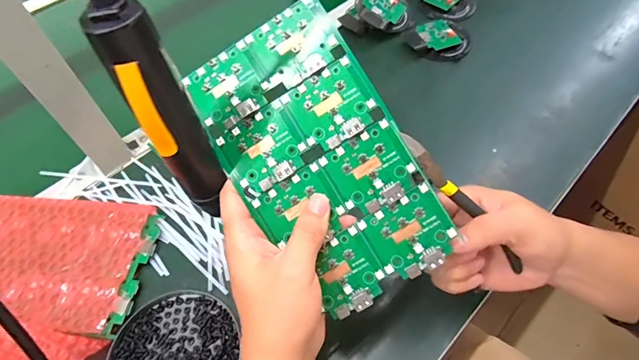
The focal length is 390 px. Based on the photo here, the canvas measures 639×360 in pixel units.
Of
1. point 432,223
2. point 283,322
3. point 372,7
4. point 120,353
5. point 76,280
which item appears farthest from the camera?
point 372,7

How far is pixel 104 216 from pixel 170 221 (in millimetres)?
67

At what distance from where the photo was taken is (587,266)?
31.6 centimetres

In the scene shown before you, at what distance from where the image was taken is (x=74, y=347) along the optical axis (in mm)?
331

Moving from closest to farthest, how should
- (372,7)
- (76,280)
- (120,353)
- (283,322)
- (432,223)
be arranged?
(283,322)
(432,223)
(120,353)
(76,280)
(372,7)

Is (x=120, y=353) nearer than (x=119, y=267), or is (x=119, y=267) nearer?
(x=120, y=353)

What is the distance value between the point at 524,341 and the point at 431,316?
475 millimetres

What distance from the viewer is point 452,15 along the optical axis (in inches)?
23.77

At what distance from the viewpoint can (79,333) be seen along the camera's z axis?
356mm

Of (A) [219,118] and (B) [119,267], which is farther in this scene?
(B) [119,267]

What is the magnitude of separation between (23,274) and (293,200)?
302 mm

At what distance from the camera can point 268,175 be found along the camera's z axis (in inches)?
11.42

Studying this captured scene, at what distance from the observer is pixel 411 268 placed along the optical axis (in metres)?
0.28

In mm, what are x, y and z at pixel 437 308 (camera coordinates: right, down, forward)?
(111, 120, 367)

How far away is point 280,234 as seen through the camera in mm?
292

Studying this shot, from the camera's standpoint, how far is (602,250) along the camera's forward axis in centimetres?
31.8

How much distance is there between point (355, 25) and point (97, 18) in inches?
18.57

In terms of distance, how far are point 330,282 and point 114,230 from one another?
0.25 meters

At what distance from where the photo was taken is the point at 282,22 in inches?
11.43

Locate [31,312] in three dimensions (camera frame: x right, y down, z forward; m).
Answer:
(-0.270, 0.124, 0.372)

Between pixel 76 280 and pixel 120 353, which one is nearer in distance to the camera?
pixel 120 353

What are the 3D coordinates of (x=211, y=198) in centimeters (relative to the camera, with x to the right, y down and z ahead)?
(-8.2, 1.3, 29.8)

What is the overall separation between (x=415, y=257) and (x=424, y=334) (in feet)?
0.40
